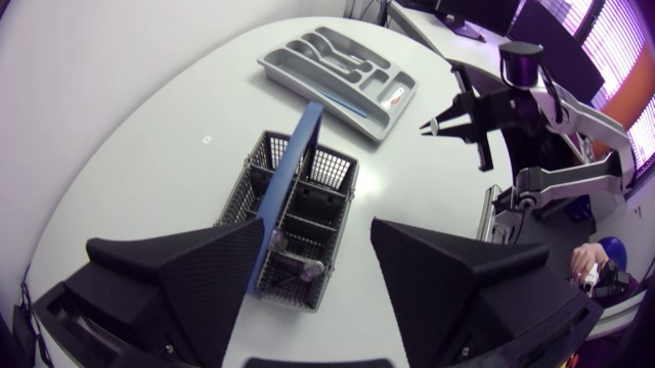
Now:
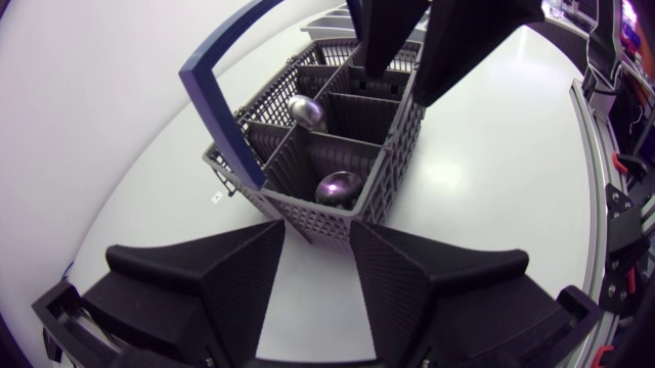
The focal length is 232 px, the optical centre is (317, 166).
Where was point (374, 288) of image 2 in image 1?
on the gripper
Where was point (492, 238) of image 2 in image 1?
[368, 311]
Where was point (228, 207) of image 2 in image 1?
hidden
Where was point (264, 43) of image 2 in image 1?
[217, 50]
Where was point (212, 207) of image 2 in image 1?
hidden
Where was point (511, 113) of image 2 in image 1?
[417, 214]
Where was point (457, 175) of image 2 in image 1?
[355, 265]
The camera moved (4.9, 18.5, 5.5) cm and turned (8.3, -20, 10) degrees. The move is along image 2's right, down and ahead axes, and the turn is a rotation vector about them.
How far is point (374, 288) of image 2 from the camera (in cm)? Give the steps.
In image 1: it moves with the camera, so can't triangulate
Depth ≈ 7.3 cm
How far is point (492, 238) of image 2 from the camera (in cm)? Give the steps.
In image 1: (368, 311)
Lens distortion: too large to triangulate
Depth ≈ 18.3 cm
